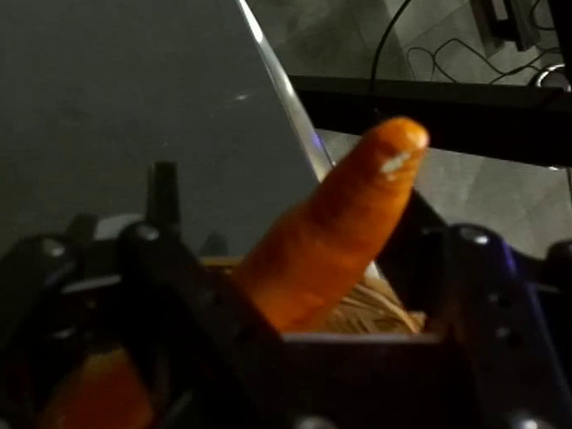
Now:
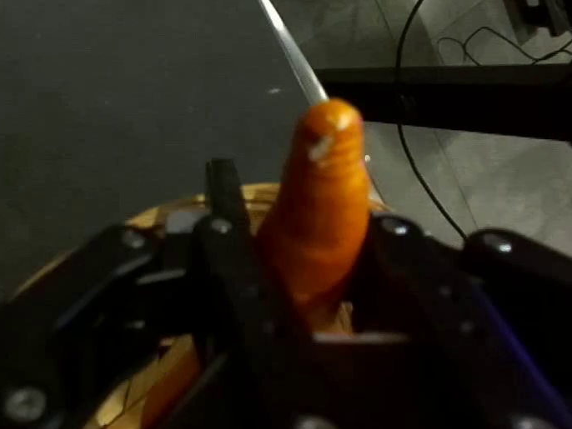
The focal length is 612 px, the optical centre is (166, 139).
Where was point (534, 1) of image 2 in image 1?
[503, 14]
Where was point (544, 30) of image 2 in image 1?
[511, 44]
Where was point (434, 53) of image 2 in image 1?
[405, 63]
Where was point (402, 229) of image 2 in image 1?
on the gripper
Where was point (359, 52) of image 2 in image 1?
[331, 59]
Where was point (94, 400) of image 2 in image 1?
on the gripper
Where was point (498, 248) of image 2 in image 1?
on the gripper
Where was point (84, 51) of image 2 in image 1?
[43, 74]
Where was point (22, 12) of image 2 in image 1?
out of view
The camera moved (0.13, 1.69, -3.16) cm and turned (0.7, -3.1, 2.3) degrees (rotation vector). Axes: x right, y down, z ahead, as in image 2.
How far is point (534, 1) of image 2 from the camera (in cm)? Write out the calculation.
Match in image 1: (503, 14)
Lens distortion: small
Corrected for the turn = (503, 14) rotated by (-0.7, 3.1, -2.3) degrees = (541, 3)
Parallax in x = 541 − 534 = 7 px, too small to triangulate
Depth by eye ≈ 152.8 cm
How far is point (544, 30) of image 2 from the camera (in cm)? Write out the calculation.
Match in image 1: (511, 44)
Lens distortion: small
Corrected for the turn = (511, 44) rotated by (-0.7, 3.1, -2.3) degrees = (551, 34)
Parallax in x = 551 − 544 = 7 px, too small to triangulate
Depth by eye ≈ 155.1 cm
